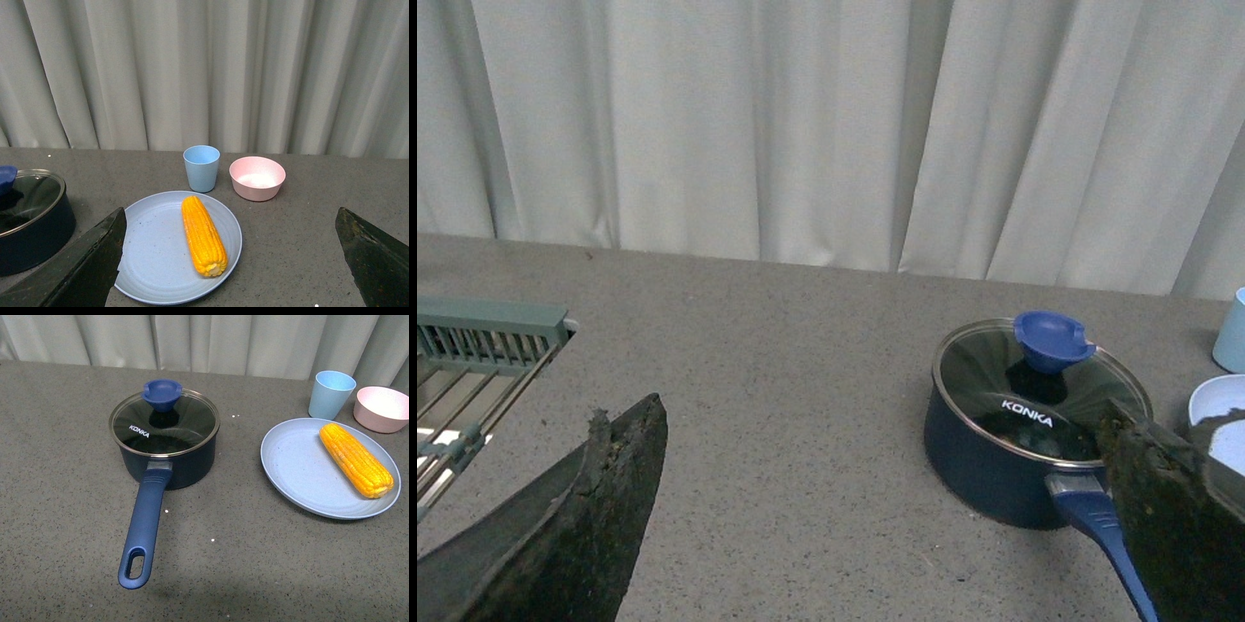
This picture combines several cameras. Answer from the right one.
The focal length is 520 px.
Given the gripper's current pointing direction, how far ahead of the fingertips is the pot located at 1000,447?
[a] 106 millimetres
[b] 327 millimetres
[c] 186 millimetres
c
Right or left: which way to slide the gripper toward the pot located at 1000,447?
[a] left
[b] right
b
